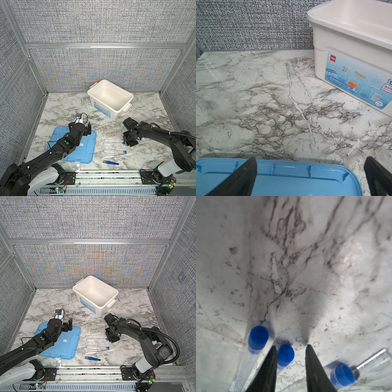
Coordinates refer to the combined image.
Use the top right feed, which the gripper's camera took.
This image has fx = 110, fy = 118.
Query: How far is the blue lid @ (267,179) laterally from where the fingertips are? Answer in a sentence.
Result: The side offset from the fingertips to the blue lid @ (267,179) works out to 7.9cm left.
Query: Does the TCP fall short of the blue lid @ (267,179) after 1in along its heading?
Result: Yes.
